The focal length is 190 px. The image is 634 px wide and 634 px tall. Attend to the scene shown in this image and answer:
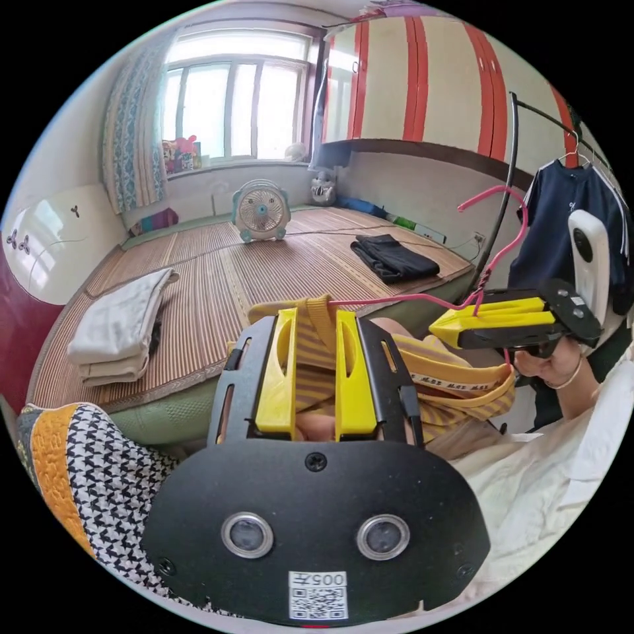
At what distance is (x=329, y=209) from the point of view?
6.351ft

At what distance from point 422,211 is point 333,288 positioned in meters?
1.645

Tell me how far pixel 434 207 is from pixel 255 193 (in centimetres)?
164.8

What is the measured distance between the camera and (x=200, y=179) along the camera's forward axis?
1.423 m

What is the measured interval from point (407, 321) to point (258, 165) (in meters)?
2.307

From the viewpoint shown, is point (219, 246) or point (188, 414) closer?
point (188, 414)

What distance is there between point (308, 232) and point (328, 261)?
0.472 m

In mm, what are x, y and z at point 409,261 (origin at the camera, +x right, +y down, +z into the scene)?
(476, -306, 896)

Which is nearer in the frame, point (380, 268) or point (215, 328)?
point (215, 328)

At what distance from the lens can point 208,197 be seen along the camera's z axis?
1591 millimetres

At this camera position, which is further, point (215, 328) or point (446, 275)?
point (446, 275)

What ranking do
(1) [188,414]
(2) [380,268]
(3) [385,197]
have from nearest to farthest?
(1) [188,414]
(2) [380,268]
(3) [385,197]

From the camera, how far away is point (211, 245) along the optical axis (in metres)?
1.047

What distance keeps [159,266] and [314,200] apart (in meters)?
1.942

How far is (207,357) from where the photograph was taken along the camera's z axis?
455mm

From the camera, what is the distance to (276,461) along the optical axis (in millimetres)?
46

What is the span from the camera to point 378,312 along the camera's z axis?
65.6 centimetres

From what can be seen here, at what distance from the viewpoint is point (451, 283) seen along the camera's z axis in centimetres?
92.7

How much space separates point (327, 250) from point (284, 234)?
32.4 cm

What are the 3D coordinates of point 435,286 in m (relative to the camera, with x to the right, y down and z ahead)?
(0.592, -0.167, 0.840)

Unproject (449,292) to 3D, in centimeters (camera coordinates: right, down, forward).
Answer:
(74.4, -15.3, 91.5)

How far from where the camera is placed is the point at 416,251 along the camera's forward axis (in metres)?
1.133

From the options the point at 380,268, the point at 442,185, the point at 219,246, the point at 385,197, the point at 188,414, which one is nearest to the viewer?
the point at 188,414
